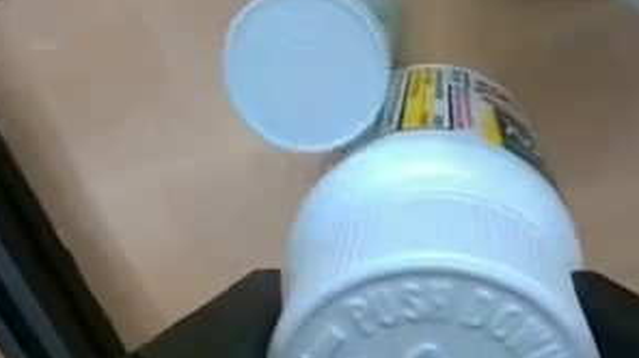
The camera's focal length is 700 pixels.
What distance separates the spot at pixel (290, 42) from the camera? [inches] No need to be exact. Approx. 4 inches
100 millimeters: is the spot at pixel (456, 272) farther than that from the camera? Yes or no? No
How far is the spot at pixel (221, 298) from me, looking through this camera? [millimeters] Approx. 94 millimeters
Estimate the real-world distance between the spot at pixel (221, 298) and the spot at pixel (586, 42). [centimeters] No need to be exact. Approx. 10 centimeters
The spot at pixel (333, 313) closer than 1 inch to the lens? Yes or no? No
